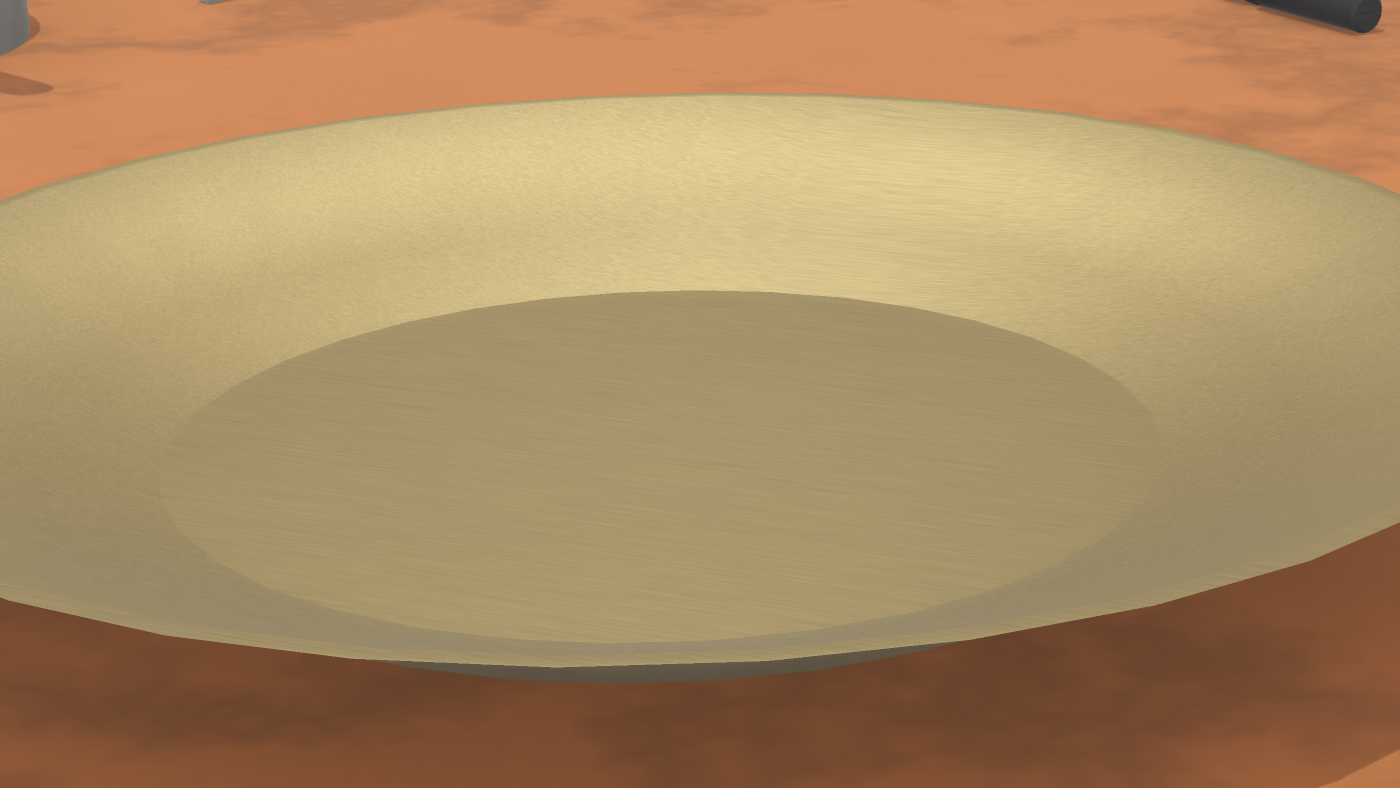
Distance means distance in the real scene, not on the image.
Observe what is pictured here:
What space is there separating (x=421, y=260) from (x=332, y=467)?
0.278ft

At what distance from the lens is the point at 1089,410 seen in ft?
1.429

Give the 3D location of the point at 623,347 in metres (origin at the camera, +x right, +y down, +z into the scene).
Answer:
(-0.012, -0.007, 0.469)

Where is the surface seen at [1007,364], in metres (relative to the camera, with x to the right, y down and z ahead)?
(0.047, -0.005, 0.456)

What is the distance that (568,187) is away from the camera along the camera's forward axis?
0.518 meters

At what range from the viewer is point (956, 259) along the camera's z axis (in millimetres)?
493

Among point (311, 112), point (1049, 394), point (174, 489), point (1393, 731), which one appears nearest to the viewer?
point (1393, 731)

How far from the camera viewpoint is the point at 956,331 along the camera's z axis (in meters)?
0.472

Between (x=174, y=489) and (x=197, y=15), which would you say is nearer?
(x=174, y=489)

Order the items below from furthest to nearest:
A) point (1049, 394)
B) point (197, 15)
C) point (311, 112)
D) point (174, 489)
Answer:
point (197, 15), point (311, 112), point (1049, 394), point (174, 489)

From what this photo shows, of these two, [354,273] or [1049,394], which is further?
[354,273]

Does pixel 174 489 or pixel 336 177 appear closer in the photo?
pixel 174 489

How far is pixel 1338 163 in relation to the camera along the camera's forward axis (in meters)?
0.576

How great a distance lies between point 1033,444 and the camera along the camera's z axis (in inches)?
16.65

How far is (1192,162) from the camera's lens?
1.619ft

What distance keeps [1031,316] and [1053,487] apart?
71 millimetres

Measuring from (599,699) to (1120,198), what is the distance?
6.82 inches

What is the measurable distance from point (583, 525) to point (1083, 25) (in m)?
0.333

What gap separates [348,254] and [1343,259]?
0.533ft

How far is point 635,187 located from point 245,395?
9.5cm

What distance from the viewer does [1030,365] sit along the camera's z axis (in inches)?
17.93

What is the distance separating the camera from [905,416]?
1.428 feet

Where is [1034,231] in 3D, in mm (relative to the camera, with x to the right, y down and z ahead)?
(55, -27, 494)
